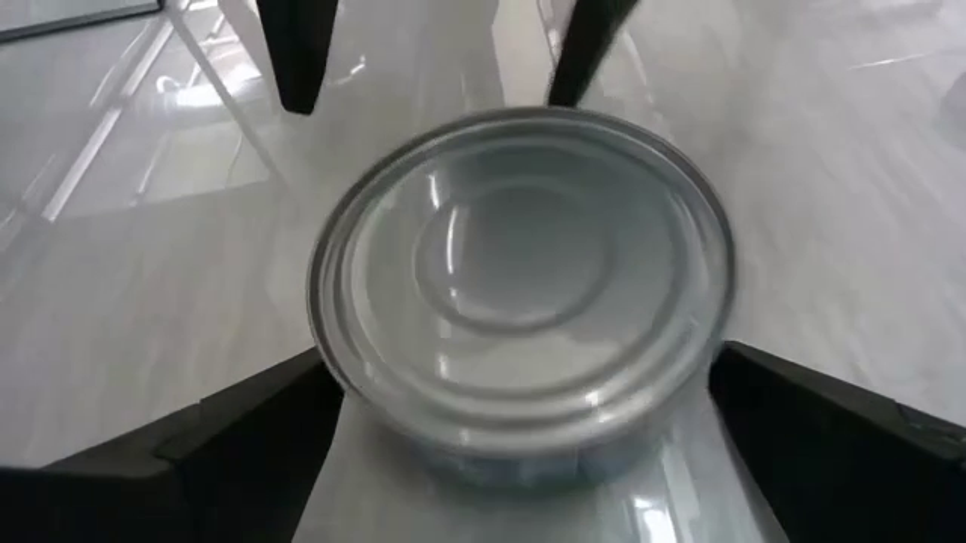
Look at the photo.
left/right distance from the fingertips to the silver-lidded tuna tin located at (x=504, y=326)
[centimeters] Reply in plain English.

The arm's lateral step to align the jaws with the silver-lidded tuna tin is 0.7 centimeters left.

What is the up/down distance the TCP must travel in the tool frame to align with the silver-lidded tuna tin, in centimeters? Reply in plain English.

In the gripper's frame, the silver-lidded tuna tin sits relative to its pointing line, up or down, at 1.8 centimeters up.

